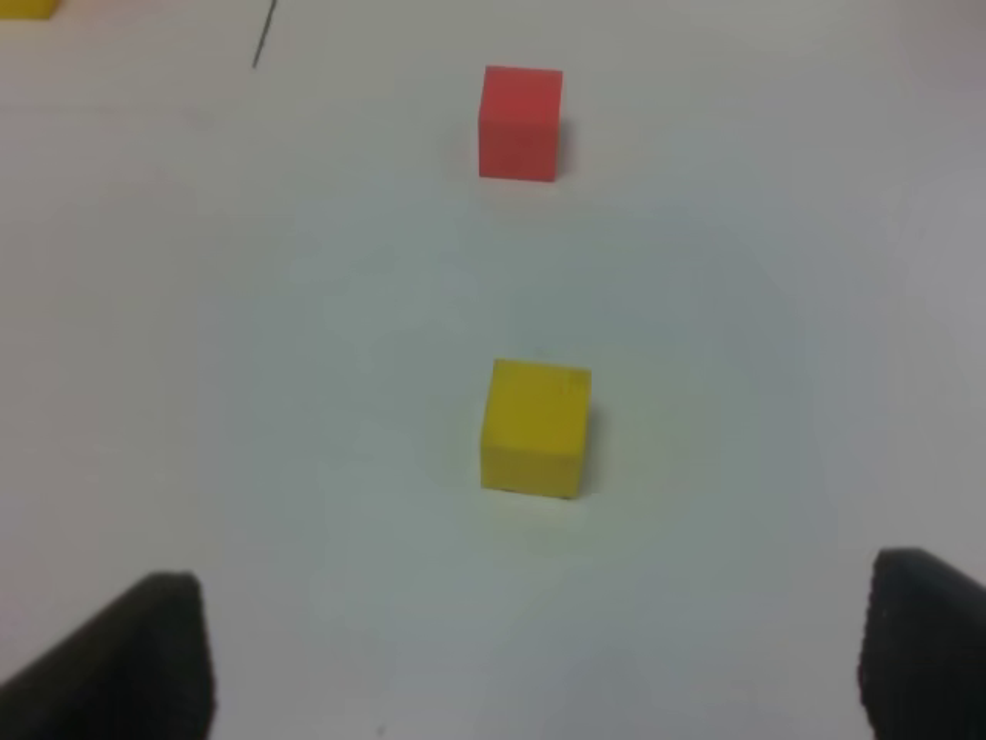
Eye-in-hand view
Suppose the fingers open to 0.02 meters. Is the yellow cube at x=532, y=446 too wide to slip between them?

Yep.

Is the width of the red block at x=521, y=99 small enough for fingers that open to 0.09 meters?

Yep.

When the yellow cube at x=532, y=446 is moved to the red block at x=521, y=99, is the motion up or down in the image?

Up.

